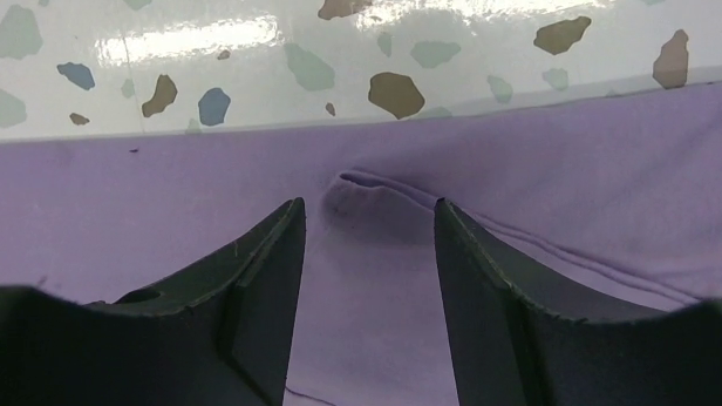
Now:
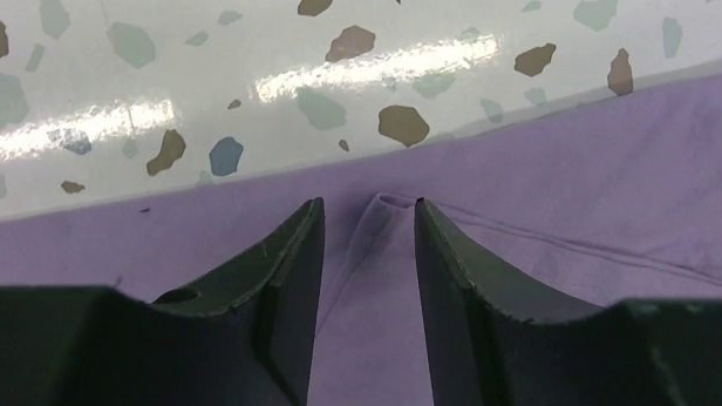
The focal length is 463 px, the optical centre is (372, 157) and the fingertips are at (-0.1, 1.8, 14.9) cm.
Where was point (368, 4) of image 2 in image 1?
out of view
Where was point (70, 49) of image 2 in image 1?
out of view
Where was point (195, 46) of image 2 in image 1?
out of view
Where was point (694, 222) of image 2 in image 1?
out of view
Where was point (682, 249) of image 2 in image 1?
[707, 279]
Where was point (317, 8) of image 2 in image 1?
out of view
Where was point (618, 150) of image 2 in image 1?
[644, 156]
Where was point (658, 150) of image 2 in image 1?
[697, 163]
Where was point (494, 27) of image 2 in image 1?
out of view
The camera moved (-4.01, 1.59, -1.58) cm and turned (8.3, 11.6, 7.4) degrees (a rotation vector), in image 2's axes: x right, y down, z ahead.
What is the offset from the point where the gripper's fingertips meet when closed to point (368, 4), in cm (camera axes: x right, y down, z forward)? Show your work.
In image 1: out of view, so can't triangulate
Depth ≈ 18.1 cm
Right of the camera = (x - centre x) × depth / focal length = (368 - 372) × 18.1 / 463 = -0.2 cm
Down from the camera = (y - centre y) × depth / focal length = (4 - 157) × 18.1 / 463 = -6.0 cm
From the fingertips = (right, down, depth) - fingertips = (-0.2, -6.0, 18.1) - (-0.1, 1.8, 14.9) = (-0.1, -7.8, 3.2) cm
Between the fingers? no
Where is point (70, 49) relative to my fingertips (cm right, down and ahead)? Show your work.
In image 1: out of view, so can't triangulate
Depth ≈ 16.8 cm
Right of the camera ≈ -11.1 cm
Down from the camera ≈ -4.0 cm
From the fingertips = (right, down, depth) - fingertips = (-11.1, -4.0, 16.8) - (-0.1, 1.8, 14.9) = (-11.0, -5.8, 1.9) cm
Between the fingers? no
